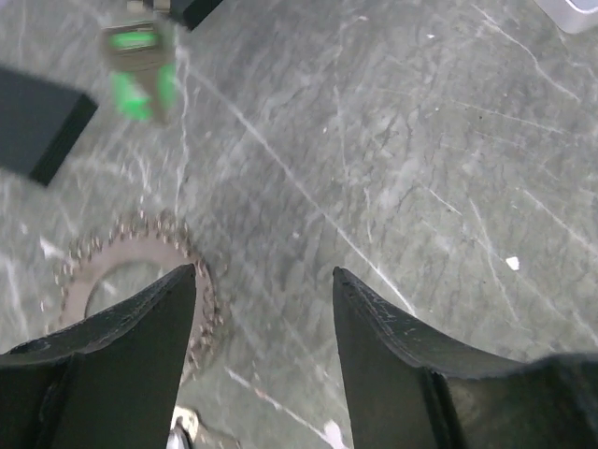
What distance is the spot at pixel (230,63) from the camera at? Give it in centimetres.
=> 39.8 cm
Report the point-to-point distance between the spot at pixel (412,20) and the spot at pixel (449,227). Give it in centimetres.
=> 20.9 cm
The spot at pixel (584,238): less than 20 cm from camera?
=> no
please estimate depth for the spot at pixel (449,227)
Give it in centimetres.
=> 31.2 cm
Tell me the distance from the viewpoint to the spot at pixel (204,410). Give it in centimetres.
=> 28.9 cm
